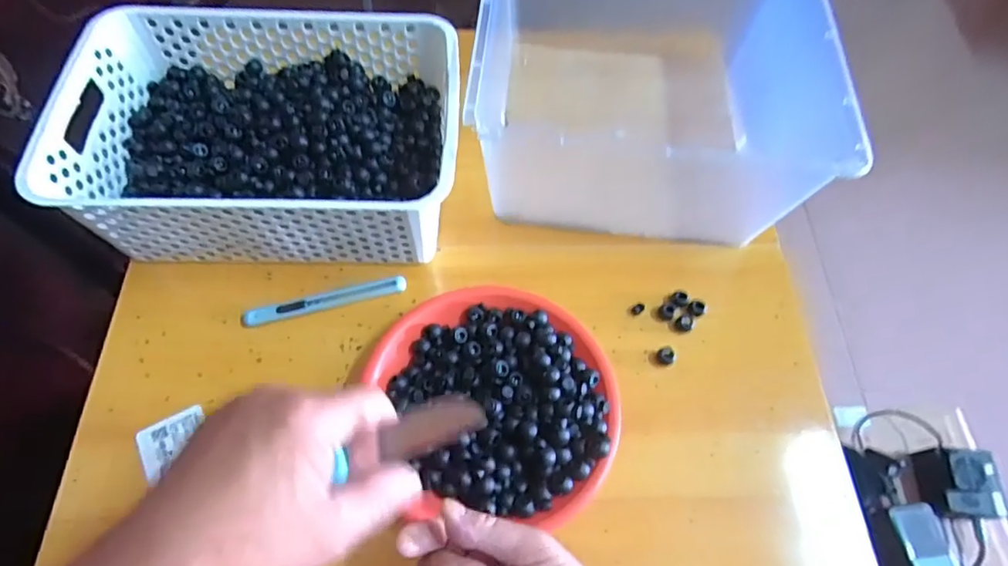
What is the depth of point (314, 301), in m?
0.478
